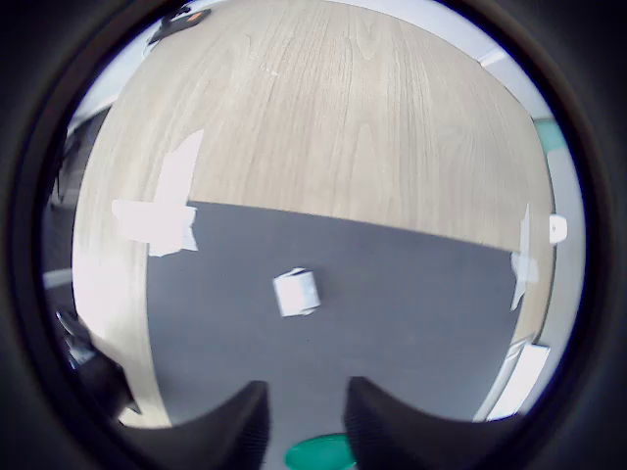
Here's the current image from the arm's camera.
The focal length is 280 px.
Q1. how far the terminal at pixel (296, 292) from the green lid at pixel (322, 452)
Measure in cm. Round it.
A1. About 18 cm.

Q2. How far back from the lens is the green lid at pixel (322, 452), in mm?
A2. It's roughly 184 mm from the lens.

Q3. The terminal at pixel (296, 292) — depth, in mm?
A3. The camera is 174 mm from the terminal at pixel (296, 292).

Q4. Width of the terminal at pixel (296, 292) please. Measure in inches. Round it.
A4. roughly 1 in

